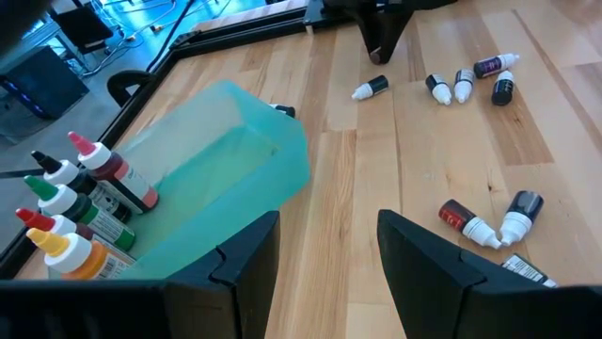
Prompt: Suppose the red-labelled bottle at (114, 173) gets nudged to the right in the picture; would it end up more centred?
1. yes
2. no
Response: 1

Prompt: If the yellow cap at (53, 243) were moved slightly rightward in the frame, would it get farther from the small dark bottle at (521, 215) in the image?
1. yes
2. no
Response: 2

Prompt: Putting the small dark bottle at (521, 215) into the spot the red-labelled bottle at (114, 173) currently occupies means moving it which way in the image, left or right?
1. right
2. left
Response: 2

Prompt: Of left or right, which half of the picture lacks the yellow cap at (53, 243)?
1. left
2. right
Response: 2

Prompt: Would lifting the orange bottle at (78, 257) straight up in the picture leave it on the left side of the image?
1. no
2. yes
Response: 2

